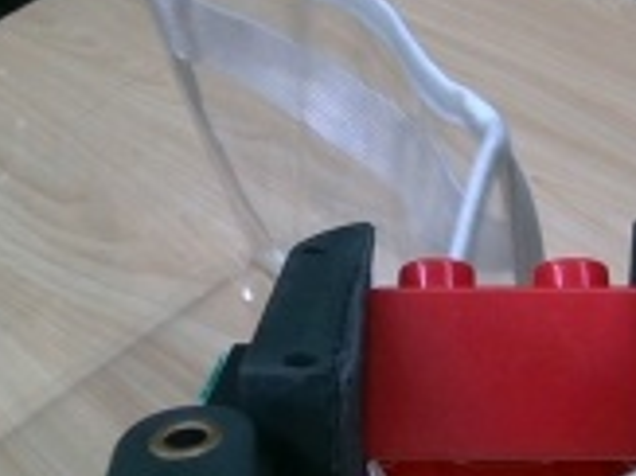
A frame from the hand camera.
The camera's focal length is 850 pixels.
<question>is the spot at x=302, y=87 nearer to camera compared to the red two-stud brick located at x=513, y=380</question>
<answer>No.</answer>
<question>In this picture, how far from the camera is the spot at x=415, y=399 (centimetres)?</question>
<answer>9.0 cm.</answer>
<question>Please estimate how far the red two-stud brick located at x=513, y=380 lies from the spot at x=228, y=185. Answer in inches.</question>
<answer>13.8 in.</answer>
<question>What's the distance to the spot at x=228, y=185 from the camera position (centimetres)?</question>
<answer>43.1 cm.</answer>
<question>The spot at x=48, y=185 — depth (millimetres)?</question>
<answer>530 mm.</answer>
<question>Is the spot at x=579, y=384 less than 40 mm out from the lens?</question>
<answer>No.</answer>
